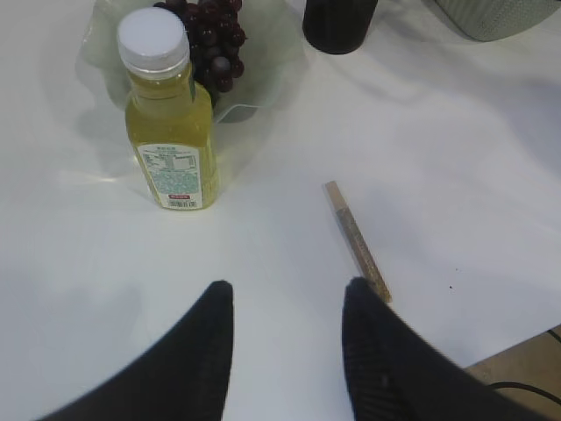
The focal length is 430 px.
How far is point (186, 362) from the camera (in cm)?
7.8
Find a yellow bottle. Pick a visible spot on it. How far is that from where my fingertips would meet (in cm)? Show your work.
Where the fingertips would meet: pixel (288, 309), depth ≈ 12.0 cm
Yellow bottle: pixel (168, 114), depth ≈ 29.4 cm
Forward = object depth - fingertip depth = 29.4 - 12.0 = 17.4 cm
Right of the fingertips ≈ -7.8 cm
Down from the fingertips ≈ -8.7 cm
Straight-line distance = √(forward² + right² + down²) = √(17.4² + (-7.8)² + (-8.7)²) = 21.0 cm
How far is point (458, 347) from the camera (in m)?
0.395
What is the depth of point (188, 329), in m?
0.090
